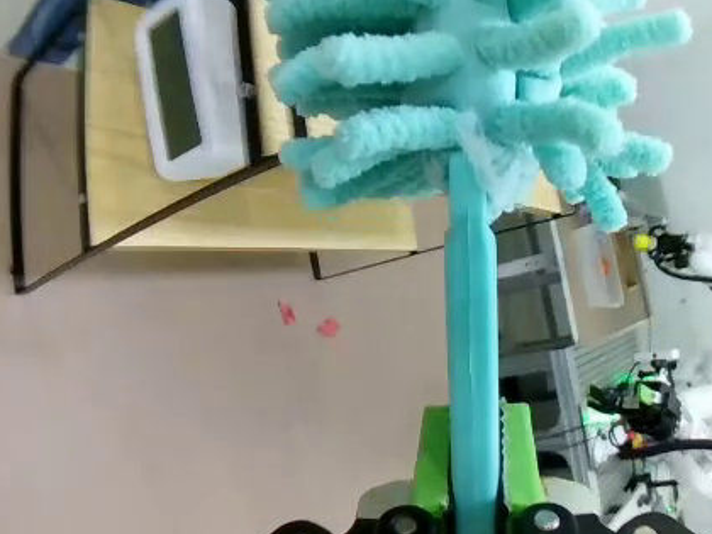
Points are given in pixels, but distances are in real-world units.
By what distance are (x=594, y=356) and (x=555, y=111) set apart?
210.9cm

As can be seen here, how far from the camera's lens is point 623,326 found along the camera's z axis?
214.2 centimetres

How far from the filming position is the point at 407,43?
0.102 meters

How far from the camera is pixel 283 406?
2.321 ft

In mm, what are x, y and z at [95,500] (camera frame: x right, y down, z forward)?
(-240, 208, 498)

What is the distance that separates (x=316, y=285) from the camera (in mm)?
801

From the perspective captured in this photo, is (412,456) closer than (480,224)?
No

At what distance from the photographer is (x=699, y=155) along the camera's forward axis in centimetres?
300.5

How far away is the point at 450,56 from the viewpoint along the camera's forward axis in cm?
10.5

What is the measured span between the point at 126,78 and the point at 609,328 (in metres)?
1.945

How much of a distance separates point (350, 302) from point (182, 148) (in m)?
0.456

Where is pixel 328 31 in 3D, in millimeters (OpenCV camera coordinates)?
(-6, -46, 114)

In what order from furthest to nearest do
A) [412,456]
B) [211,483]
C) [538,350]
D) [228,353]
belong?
1. [538,350]
2. [412,456]
3. [228,353]
4. [211,483]

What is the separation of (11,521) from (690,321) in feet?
11.215

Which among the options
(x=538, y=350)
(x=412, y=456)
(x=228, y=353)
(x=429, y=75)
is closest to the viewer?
(x=429, y=75)

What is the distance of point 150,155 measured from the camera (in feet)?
1.447

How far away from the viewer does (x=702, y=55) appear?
9.598 feet

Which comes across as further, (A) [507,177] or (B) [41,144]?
(B) [41,144]

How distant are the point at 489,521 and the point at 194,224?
1.276 feet

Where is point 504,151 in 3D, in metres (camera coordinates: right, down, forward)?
(0.027, -0.021, 0.108)

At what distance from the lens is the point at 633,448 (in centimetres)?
91.9

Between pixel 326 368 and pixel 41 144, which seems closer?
pixel 41 144

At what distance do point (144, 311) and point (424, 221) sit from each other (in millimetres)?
569
